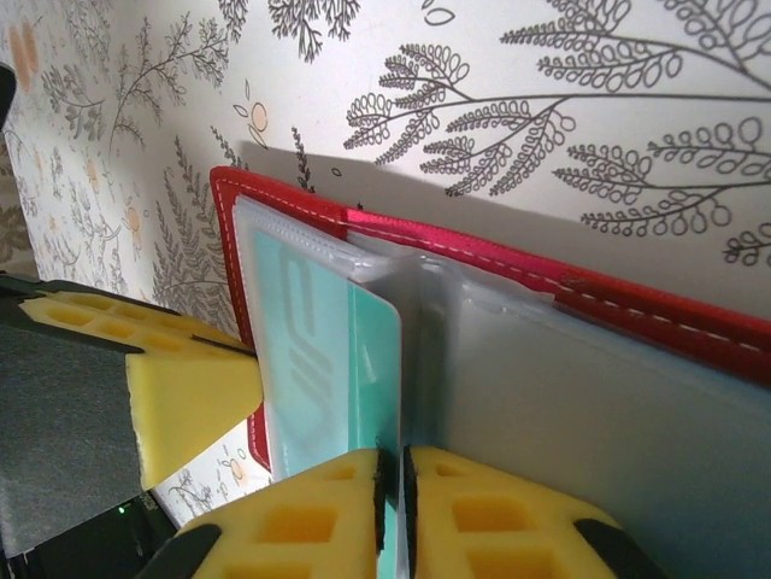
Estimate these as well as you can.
> To tow the wallet seen at [617, 392] over to the teal credit card seen at [328, 337], which way should the robot drag it, left or right?
left
> If the wallet seen at [617, 392] stays put and the teal credit card seen at [328, 337] is nudged sideways toward it, is the teal credit card seen at [328, 337] nudged left or right?
right
